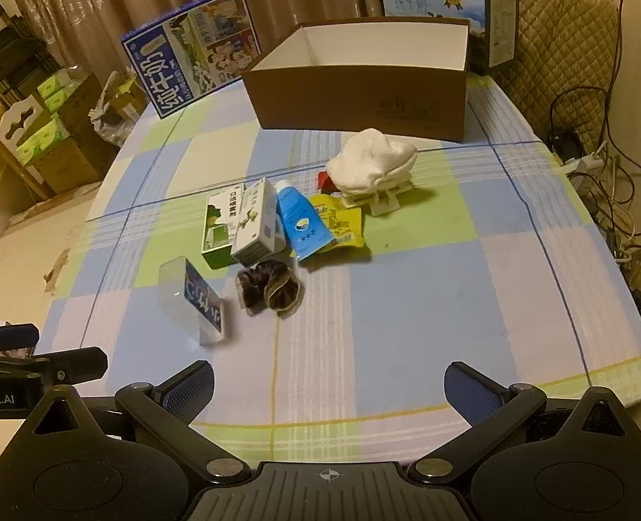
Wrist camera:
1. Which sits further from the lens, the spot at [191, 127] or the spot at [571, 517]?
The spot at [191, 127].
2. Looking at this photo, what's the depth of the spot at [314, 203], in millimetres?
435 millimetres.
3. Which is closest to the camera between the spot at [238, 370] and the spot at [414, 391]?
The spot at [414, 391].
4. How far is it from the spot at [314, 203] over to the spot at [549, 168], in millimetres?
334 millimetres.
5. How far do you reckon the spot at [571, 517] is from the spot at [414, 391], in millimetres?
270 millimetres.
6. I wonder if the spot at [549, 168] is further away from the camera than the spot at [589, 175]. Answer yes or no.
No.
